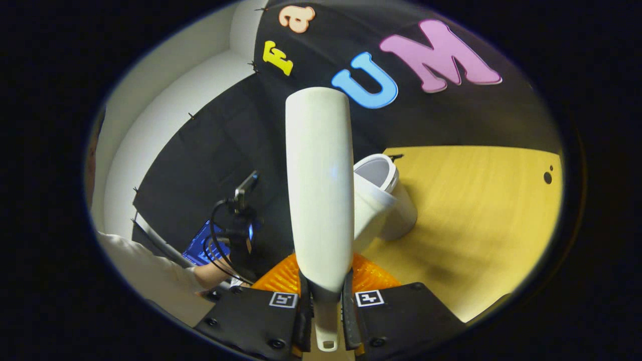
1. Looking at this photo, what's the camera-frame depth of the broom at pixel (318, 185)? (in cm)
Maybe 7.9 centimetres.
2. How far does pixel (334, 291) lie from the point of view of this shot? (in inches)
It's 3.5 inches away.
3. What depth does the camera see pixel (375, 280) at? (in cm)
About 7.9 centimetres from the camera.
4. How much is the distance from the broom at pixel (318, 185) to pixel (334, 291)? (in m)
My estimate is 0.084 metres.
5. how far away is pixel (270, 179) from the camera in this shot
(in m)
Approximately 1.064 metres.
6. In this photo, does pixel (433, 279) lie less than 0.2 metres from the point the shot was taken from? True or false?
False
